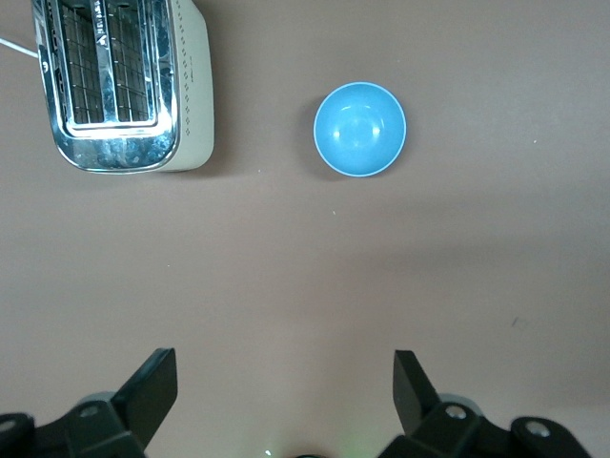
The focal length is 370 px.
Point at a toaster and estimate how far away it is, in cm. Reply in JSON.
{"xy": [126, 69], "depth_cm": 43.5}
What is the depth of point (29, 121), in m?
0.59
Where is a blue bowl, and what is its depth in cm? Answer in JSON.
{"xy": [360, 121], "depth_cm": 56.9}
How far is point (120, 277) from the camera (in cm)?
63.3
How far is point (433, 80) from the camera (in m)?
0.57
